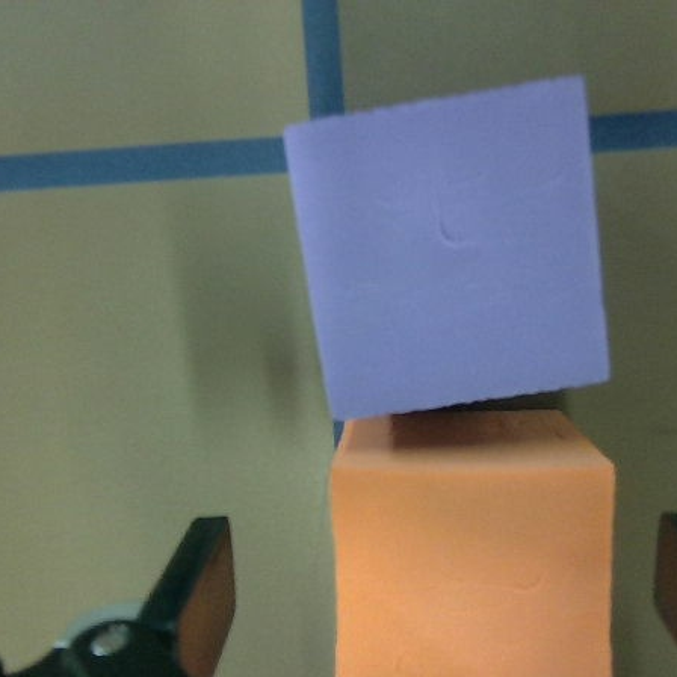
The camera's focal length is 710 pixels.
Q1. Compare the orange block at (473,517) and the purple block at (446,210): which is nearer the fingertips? Reply in plain English.
A1. From the fingertips, the nearer of the orange block at (473,517) and the purple block at (446,210) is the orange block.

